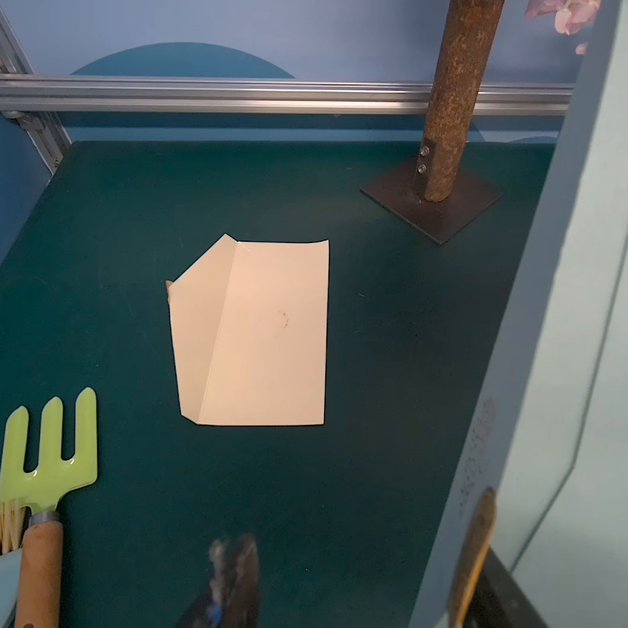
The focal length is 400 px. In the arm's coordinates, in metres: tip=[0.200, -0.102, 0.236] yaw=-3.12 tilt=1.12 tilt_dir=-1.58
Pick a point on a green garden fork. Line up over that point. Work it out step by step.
Green garden fork: at (37, 488)
Where the gripper would land: (339, 606)
Gap right in the picture ~ -0.236 m
Gap up in the picture ~ 0.071 m
Picture right, in the arm's axes = (cos(yaw), sin(yaw)) = (cos(-3.12), sin(-3.12)) = (-1.000, -0.022)
Picture up, in the arm's axes = (-sin(yaw), cos(yaw)) = (0.022, -1.000)
Move = gap right * picture right + gap up * picture up = -0.236 * (-1.000, -0.022) + 0.071 * (0.022, -1.000) = (0.238, -0.066) m
Goal = tip + move = (0.200, -0.102) + (0.238, -0.066) = (0.438, -0.168) m
Distance to move = sqrt(0.238**2 + (-0.066)**2) = 0.247 m
Lined up to begin with (within 0.02 m)? 0.247 >= 0.02, so no
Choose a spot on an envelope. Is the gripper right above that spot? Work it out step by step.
Envelope: at (248, 299)
Where the gripper would land: (339, 606)
Gap right in the picture ~ -0.102 m
Gap up in the picture ~ 0.247 m
Picture right, in the arm's axes = (cos(yaw), sin(yaw)) = (cos(-3.12), sin(-3.12)) = (-1.000, -0.022)
Picture up, in the arm's axes = (-sin(yaw), cos(yaw)) = (0.022, -1.000)
Move = gap right * picture right + gap up * picture up = -0.102 * (-1.000, -0.022) + 0.247 * (0.022, -1.000) = (0.107, -0.245) m
Goal = tip + move = (0.200, -0.102) + (0.107, -0.245) = (0.307, -0.347) m
Distance to move = sqrt(0.107**2 + (-0.245)**2) = 0.267 m
Lined up (within 0.02 m)? 0.267 >= 0.02, so no
